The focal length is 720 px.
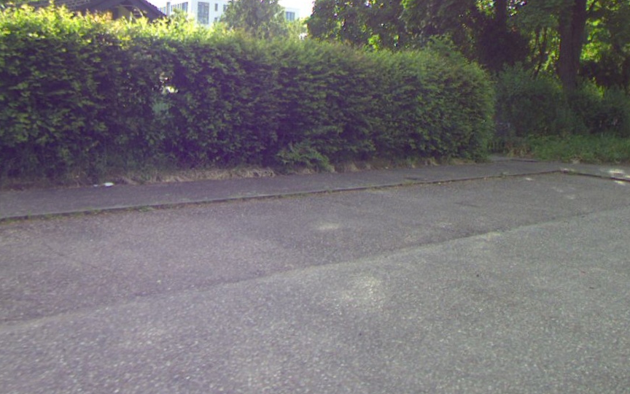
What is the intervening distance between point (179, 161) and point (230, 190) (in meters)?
1.70

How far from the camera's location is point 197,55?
10577 mm

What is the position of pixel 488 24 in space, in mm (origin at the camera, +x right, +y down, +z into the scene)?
(5534, -5397, 24315)

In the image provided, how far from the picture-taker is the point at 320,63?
12.7 meters

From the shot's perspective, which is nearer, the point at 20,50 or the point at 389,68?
the point at 20,50

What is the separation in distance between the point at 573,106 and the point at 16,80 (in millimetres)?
18394

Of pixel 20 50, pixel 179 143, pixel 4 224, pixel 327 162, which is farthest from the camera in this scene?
pixel 327 162

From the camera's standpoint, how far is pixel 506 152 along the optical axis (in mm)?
20104

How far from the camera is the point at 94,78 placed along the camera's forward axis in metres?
9.34

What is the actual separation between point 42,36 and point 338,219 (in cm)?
428

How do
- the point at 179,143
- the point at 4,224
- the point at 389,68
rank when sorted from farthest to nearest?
the point at 389,68 > the point at 179,143 > the point at 4,224

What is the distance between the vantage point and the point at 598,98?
844 inches

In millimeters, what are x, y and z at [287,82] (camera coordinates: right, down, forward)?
(-475, -1857, 12304)

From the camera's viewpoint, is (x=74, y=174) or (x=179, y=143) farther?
(x=179, y=143)

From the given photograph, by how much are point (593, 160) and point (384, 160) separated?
283 inches

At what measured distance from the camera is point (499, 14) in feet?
78.0

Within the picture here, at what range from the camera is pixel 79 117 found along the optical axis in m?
9.07

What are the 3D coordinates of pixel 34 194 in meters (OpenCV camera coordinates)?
(-3.26, 0.00, 8.11)

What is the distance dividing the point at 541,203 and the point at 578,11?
13141 mm

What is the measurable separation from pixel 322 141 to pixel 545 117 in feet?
32.2

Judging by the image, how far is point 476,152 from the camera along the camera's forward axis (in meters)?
17.2

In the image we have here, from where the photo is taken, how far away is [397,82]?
14.7 metres

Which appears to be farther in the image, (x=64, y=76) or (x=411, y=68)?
(x=411, y=68)
